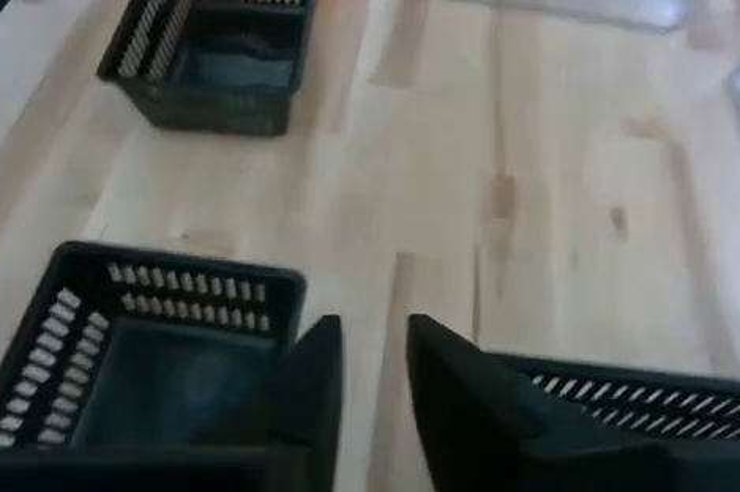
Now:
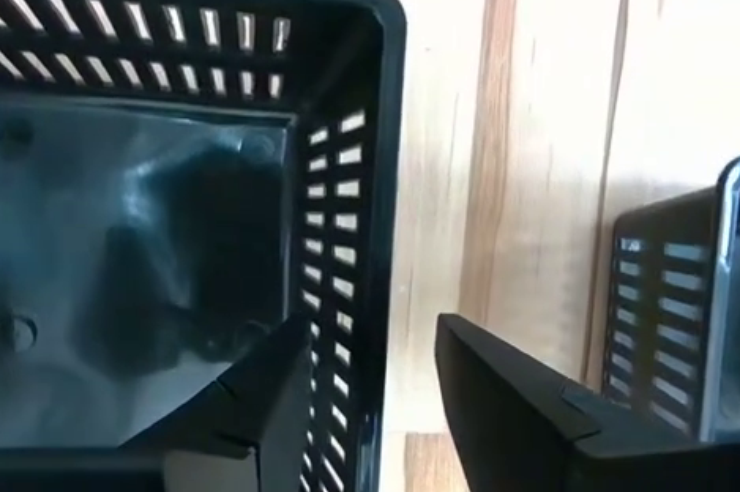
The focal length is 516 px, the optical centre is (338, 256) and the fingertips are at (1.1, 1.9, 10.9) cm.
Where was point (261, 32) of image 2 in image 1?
[252, 291]
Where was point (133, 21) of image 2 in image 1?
[200, 284]
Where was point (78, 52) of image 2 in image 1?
[175, 300]
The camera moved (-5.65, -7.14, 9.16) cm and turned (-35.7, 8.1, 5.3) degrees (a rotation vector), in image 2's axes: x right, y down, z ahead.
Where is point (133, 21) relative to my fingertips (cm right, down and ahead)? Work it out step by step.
Same point in image 1: (200, 284)
Lens distortion: small
Corrected for the turn = (200, 284) rotated by (35.7, -8.1, -5.3) degrees = (69, -61)
Parallax in y = -61 - 21 = -82 px
Pixels from centre = -61 - 256 = -317 px
Depth = (focal length * move down - pixels from centre * move ahead) / parallax = (516 * (-7.14) - (-317) * 9.16) / (-82) = (-3684.24 - (-2903.72)) / (-82) = -780.52 / (-82) = 9.5 cm
Right of the camera = (x - centre x) * depth / focal length = (133 - 338) * 9.5 / 516 = -3.8 cm
Down from the camera = (y - centre y) * depth / focal length = (21 - 256) * 9.5 / 516 = -4.3 cm
Offset = (right, down, depth) - fingertips = (-3.8, -4.3, 9.5) - (1.1, 1.9, 10.9) = (-4.9, -6.2, -1.4) cm
Between the fingers? no
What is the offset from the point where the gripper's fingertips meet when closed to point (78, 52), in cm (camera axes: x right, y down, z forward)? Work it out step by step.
Same point in image 1: (175, 300)
Lens distortion: small
Corrected for the turn = (175, 300) rotated by (35.7, -8.1, -5.3) degrees = (44, -36)
Parallax in y = -36 - 52 = -88 px
Pixels from centre = -36 - 256 = -292 px
Depth = (focal length * move down - pixels from centre * move ahead) / parallax = (516 * (-7.14) - (-292) * 9.16) / (-88) = (-3684.24 - (-2674.72)) / (-88) = -1009.52 / (-88) = 11.5 cm
Right of the camera = (x - centre x) * depth / focal length = (78 - 338) * 11.5 / 516 = -5.8 cm
Down from the camera = (y - centre y) * depth / focal length = (52 - 256) * 11.5 / 516 = -4.5 cm
Offset = (right, down, depth) - fingertips = (-5.8, -4.5, 11.5) - (1.1, 1.9, 10.9) = (-6.9, -6.4, 0.6) cm
Between the fingers? no
